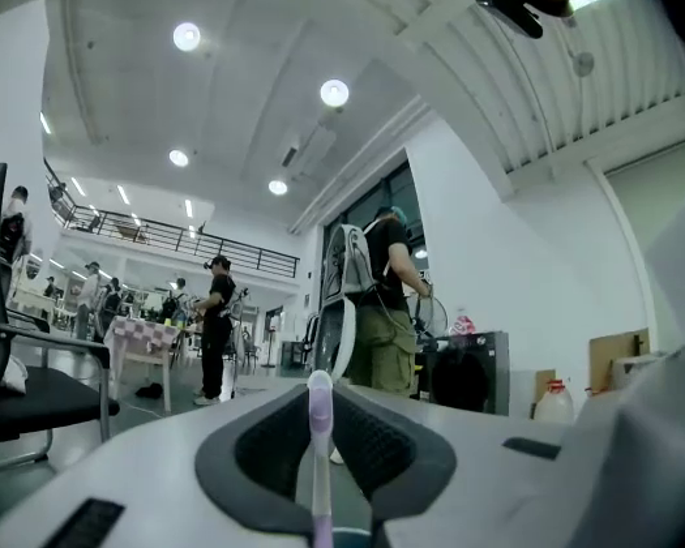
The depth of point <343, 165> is 543 cm.
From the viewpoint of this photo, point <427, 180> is 330 cm away.
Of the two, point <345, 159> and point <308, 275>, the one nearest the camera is point <345, 159>.
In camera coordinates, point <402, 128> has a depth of 381 cm.
